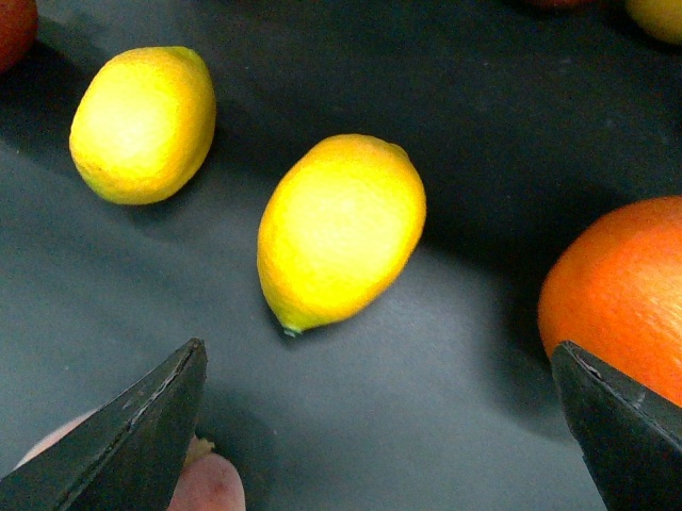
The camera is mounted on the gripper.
From this photo, how wide is the lemon at (x=341, y=228)? Answer: Approx. 7.9 cm
Tell me the distance between the lemon at (x=341, y=228) and the shelf at (x=480, y=96). Answer: Approx. 14.4 cm
From the camera, how far is the lemon at (x=341, y=228)? Answer: Approx. 15.2 cm
Nearer to camera: the shelf at (x=480, y=96), or the orange at (x=618, y=299)? Answer: The orange
